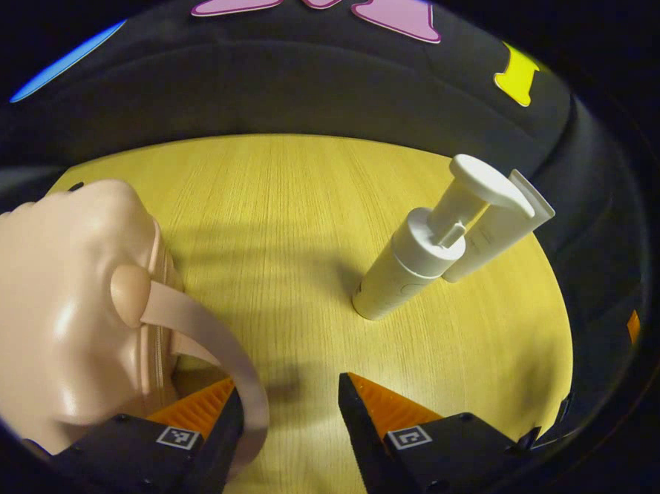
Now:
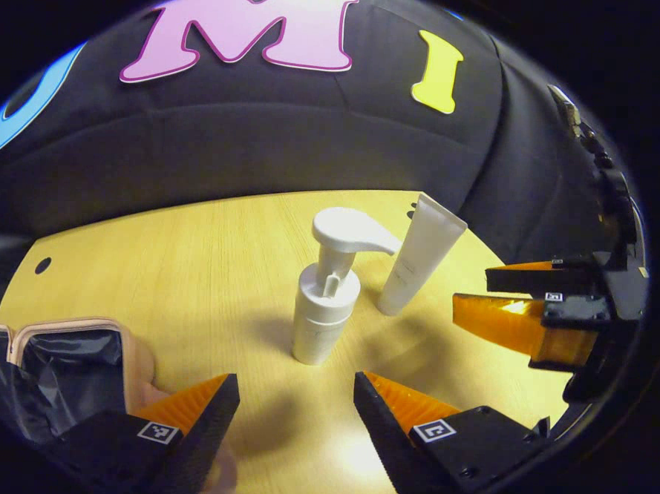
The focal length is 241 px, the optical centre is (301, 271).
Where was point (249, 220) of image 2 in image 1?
[312, 158]
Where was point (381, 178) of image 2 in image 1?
[449, 145]
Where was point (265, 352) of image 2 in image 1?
[322, 297]
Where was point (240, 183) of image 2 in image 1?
[307, 121]
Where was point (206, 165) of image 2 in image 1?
[274, 98]
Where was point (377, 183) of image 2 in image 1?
[444, 149]
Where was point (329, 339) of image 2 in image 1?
[409, 294]
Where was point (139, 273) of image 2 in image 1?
[184, 198]
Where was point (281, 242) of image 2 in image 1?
[347, 185]
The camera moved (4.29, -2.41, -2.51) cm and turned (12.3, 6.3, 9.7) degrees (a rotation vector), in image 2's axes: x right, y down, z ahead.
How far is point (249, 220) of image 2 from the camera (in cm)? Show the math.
Same point in image 1: (312, 158)
Lens distortion: too large to triangulate
Depth by eye ≈ 42.6 cm
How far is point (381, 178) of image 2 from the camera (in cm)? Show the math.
Same point in image 1: (449, 145)
Lens distortion: too large to triangulate
Depth by eye ≈ 50.9 cm
